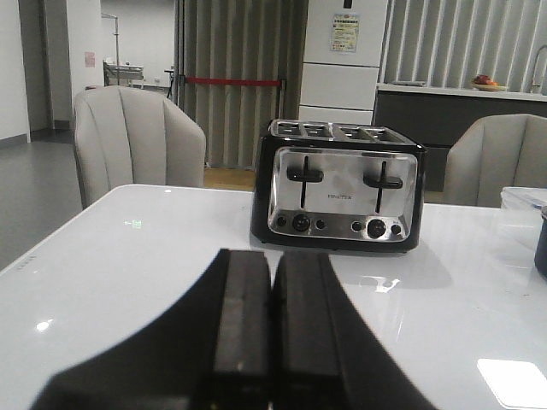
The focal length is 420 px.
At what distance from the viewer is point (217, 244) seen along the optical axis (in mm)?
653

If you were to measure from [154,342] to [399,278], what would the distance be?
0.557 metres

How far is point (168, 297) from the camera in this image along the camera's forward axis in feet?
1.644

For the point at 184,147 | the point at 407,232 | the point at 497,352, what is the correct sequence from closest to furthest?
the point at 497,352
the point at 407,232
the point at 184,147

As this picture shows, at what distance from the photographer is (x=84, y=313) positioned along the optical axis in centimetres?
46.0

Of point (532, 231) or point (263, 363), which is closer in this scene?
point (263, 363)

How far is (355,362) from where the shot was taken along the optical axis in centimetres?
7.4

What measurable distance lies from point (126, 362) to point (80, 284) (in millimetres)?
504

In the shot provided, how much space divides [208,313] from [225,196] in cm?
81.0

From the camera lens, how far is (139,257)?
0.596 meters

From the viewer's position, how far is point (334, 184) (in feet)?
2.051

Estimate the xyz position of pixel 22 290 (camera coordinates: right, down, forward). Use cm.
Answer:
(-29.4, 12.3, 49.5)

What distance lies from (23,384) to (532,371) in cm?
46.9

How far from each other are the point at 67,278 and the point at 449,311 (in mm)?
472

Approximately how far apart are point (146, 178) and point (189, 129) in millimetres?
242

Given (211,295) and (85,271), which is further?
(85,271)

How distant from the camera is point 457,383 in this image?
0.392 m

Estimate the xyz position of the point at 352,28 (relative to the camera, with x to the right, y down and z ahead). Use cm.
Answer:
(55.8, -112.1, 300.1)

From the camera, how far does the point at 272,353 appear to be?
77 millimetres

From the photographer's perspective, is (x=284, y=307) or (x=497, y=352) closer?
(x=284, y=307)

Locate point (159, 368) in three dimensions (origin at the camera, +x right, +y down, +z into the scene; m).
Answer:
(-0.018, 0.029, 0.067)

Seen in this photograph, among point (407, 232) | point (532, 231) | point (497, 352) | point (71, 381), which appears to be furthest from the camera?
point (532, 231)

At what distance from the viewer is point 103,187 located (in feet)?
4.811
